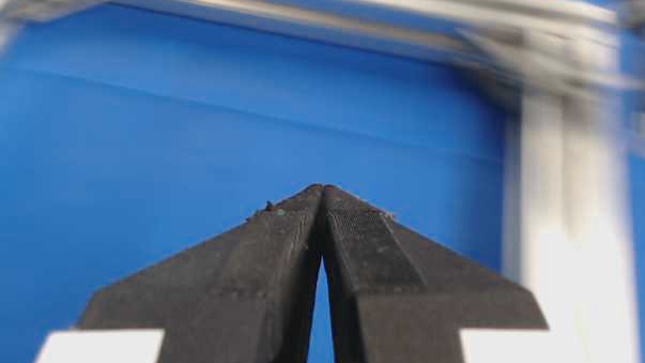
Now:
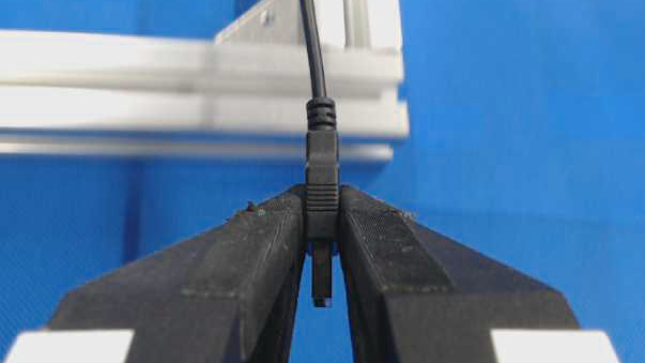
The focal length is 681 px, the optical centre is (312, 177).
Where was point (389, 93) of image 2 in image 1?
out of view
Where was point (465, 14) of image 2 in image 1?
out of view
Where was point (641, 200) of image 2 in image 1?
out of view
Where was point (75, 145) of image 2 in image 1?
out of view
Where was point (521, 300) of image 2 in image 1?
on the gripper
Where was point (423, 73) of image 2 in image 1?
out of view
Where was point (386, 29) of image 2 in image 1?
out of view
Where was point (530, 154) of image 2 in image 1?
out of view
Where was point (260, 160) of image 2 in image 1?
out of view
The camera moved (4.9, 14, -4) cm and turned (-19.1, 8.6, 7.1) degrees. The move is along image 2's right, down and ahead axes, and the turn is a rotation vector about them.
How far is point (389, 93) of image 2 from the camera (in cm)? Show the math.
In image 1: out of view, so can't triangulate
Estimated depth ≈ 20.4 cm
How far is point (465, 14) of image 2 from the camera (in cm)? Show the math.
In image 1: out of view, so can't triangulate
Estimated depth ≈ 24.8 cm
